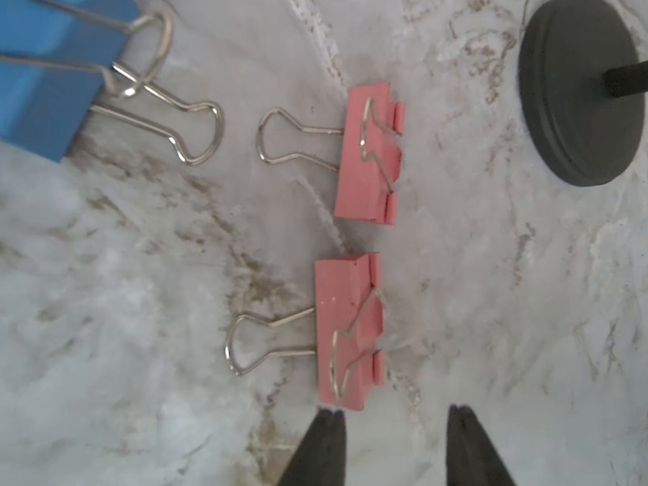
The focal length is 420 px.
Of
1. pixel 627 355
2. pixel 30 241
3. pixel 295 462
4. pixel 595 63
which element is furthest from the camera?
pixel 627 355

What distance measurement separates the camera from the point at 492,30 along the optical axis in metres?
0.204

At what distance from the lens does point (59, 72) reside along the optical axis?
117 mm

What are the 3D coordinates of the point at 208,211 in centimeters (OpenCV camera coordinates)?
(-3.8, -1.1, 15.4)

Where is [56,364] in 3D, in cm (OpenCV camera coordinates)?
(-7.5, 3.1, 14.1)

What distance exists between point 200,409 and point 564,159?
208 millimetres

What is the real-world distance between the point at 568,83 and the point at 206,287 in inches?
8.06

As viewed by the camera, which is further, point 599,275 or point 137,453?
point 599,275

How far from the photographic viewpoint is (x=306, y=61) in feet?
0.539

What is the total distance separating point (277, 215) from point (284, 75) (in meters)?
0.050

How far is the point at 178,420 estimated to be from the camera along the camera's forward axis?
155mm

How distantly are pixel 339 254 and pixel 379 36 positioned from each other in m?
0.091

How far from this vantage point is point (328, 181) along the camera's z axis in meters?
0.171

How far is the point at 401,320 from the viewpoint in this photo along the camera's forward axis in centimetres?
18.9

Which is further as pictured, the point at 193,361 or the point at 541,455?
the point at 541,455

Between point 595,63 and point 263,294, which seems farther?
point 595,63

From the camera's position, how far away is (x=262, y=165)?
16.0 centimetres

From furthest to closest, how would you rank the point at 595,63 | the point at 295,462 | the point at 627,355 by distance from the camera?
the point at 627,355, the point at 595,63, the point at 295,462

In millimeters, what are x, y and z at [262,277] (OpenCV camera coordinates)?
(-21, 11, 163)

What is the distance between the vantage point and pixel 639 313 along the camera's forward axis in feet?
0.897

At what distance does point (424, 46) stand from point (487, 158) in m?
0.063

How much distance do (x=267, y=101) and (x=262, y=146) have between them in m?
0.016

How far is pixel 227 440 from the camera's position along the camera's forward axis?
0.161 m
